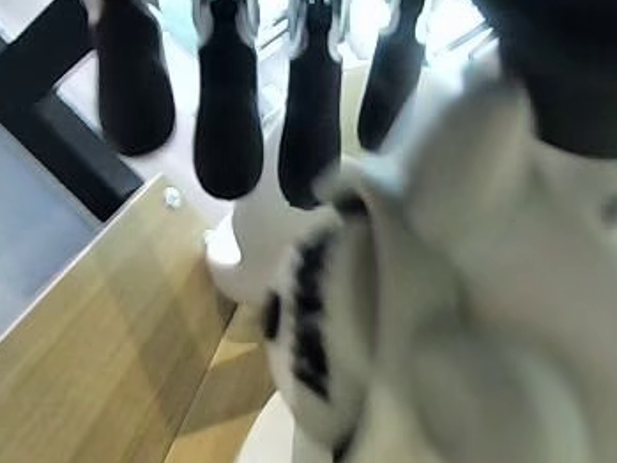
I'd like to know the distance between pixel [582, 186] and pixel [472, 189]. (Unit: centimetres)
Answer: Close to 1.8 centimetres.
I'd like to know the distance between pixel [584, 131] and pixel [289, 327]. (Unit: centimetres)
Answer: Close to 6.3 centimetres.
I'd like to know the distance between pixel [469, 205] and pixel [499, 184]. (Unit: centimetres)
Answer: Close to 0.7 centimetres.
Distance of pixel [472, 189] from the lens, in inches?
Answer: Close to 3.8 inches.
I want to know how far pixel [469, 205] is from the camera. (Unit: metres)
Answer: 0.099 metres from the camera.
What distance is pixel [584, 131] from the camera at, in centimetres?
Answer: The camera is 7.8 centimetres from pixel [584, 131].
